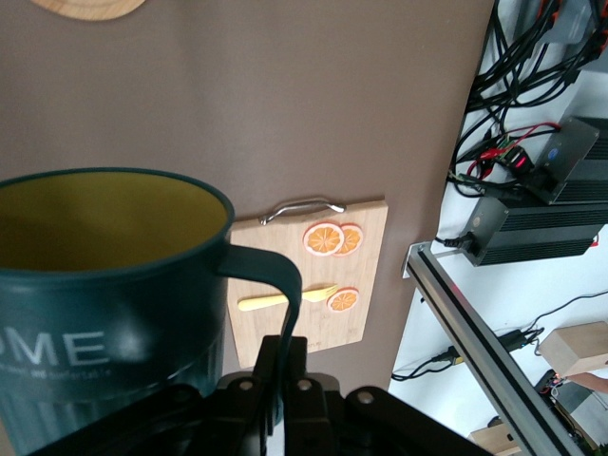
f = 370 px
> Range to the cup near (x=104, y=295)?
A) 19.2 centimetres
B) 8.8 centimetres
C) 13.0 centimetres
B
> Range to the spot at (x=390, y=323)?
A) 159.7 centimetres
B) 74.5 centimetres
B
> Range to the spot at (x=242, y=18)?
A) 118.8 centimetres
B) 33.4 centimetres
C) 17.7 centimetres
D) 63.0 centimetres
B
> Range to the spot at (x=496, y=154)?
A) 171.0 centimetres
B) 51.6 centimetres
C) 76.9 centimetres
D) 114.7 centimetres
B
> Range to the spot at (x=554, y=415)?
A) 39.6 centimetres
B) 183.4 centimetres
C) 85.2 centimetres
A
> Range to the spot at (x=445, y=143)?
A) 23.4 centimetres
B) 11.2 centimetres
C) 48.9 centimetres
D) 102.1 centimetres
C
